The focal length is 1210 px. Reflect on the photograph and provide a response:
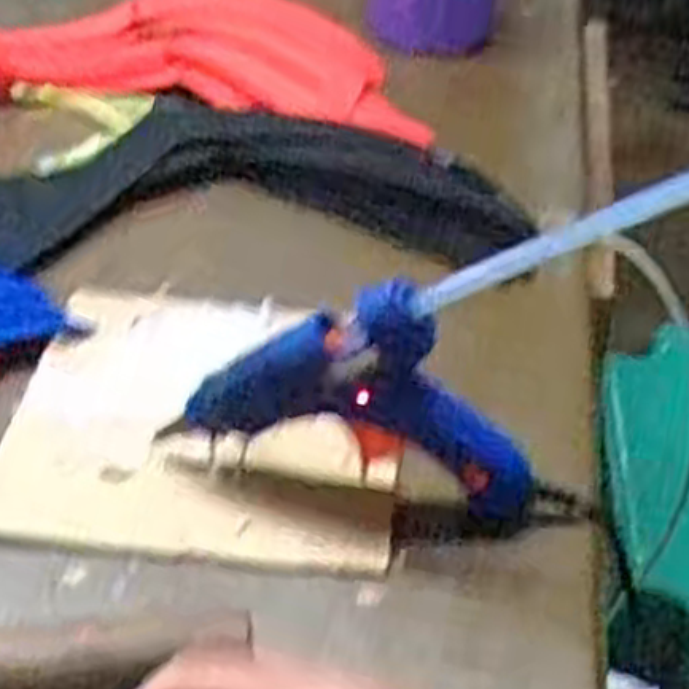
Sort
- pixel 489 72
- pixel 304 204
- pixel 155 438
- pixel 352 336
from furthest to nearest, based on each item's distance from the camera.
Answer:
pixel 489 72 → pixel 304 204 → pixel 155 438 → pixel 352 336

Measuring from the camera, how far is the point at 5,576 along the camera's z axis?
0.440m

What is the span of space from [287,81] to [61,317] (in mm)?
233

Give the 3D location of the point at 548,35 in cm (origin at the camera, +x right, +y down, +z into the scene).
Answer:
(13.5, -20.4, 81.6)

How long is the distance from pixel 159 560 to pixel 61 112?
1.222 ft

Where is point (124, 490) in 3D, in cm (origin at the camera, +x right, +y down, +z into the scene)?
(-8.5, 5.7, 46.8)

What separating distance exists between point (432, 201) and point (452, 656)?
11.86 inches

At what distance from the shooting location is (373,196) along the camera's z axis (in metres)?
0.664

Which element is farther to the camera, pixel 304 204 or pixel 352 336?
pixel 304 204

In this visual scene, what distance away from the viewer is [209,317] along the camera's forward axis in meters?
0.558

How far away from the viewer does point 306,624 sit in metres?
0.429

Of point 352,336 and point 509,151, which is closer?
point 352,336

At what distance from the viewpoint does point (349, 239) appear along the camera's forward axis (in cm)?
65.3

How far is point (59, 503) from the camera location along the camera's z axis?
0.459 meters

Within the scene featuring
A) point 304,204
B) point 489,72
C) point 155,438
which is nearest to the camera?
point 155,438

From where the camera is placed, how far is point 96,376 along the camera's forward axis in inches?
20.13

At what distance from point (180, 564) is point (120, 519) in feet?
0.102

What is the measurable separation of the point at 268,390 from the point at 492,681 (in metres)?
0.130

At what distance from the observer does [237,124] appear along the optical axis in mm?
688

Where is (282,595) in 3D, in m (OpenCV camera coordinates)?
(-0.023, 0.092, 0.439)

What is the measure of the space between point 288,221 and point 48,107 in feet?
0.585

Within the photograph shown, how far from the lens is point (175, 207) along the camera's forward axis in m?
0.672

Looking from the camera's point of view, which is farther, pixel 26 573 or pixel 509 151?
pixel 509 151
